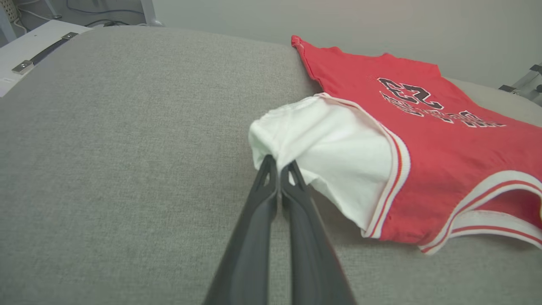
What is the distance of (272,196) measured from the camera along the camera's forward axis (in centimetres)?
7.7

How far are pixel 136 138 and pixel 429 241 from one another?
0.281m

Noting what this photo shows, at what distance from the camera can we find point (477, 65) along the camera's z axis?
0.613 m

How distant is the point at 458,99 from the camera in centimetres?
35.3

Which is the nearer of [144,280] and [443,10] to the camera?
[144,280]

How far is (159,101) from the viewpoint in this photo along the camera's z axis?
23.2cm

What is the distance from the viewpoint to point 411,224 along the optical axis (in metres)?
0.164

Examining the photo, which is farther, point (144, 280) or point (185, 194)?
point (185, 194)

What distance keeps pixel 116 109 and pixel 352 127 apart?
0.774 ft

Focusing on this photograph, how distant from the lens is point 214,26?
1.824ft

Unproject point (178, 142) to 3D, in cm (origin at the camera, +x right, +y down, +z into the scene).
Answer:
(-9.3, -0.4, 20.5)

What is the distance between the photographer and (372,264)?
17.6cm

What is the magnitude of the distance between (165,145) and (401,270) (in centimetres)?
24.6

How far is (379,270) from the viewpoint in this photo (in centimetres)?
17.4

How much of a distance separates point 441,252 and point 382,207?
4.76 inches

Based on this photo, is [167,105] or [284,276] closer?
[284,276]

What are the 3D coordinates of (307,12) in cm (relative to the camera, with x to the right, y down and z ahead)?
(9.1, -33.8, 51.9)
